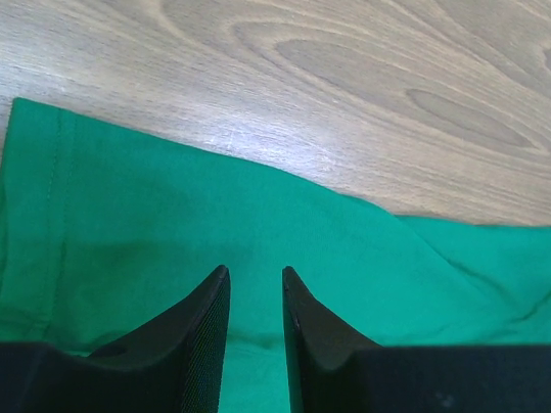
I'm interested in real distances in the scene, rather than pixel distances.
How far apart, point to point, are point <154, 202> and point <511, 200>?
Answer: Around 291 mm.
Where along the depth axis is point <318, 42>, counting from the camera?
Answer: It's 213 mm away.
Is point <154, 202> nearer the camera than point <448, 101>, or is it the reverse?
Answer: I'd say point <154, 202>.
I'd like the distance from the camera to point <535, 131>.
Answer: About 330 mm from the camera.
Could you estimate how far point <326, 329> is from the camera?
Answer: It's roughly 85 mm from the lens.
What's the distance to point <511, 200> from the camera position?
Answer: 329 mm, roughly.
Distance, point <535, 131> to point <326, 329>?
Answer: Just about 330 mm.
